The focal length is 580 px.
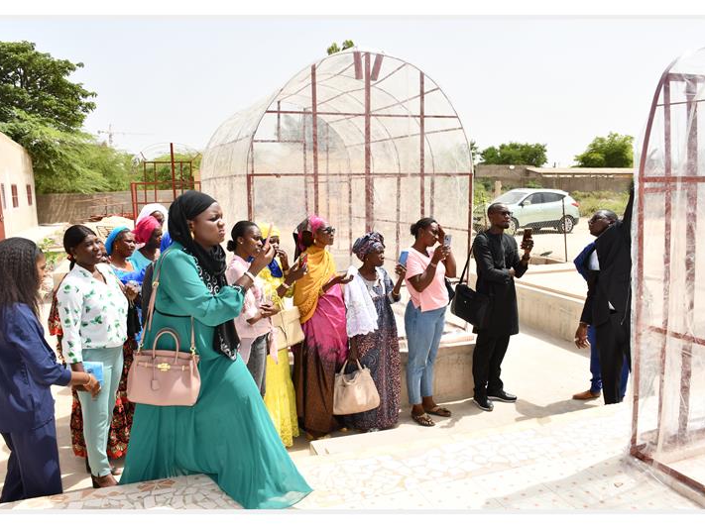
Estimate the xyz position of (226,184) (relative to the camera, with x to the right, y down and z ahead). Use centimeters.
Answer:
(-146, -92, 676)

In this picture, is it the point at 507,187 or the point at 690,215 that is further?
the point at 507,187

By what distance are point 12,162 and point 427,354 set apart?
20.2m

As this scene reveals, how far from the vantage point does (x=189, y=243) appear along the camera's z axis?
8.11 ft

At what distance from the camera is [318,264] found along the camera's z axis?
400cm

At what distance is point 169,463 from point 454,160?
16.2 feet

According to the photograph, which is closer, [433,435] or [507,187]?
[433,435]

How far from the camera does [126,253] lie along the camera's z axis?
375 centimetres

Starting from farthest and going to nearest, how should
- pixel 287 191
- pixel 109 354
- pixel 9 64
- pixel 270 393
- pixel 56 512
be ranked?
pixel 9 64 → pixel 287 191 → pixel 270 393 → pixel 109 354 → pixel 56 512

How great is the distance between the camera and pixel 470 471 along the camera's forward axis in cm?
295

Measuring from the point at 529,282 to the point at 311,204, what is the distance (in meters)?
3.20

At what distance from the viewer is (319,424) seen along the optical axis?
160 inches

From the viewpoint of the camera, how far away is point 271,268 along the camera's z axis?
3.87 m

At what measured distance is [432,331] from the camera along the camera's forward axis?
14.3 ft

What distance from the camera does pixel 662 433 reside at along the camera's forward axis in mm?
2818

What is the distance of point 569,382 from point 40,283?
444 cm

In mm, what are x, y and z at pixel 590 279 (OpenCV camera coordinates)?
(1815, 121, 4408)

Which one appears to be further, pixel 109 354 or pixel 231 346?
pixel 109 354

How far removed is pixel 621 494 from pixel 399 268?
211cm

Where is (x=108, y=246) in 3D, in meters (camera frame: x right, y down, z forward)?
(-1.57, -0.12, 3.77)

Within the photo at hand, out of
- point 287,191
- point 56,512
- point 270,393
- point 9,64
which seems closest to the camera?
point 56,512

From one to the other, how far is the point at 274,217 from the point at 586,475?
17.7 feet

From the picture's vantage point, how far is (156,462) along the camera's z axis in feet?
8.61
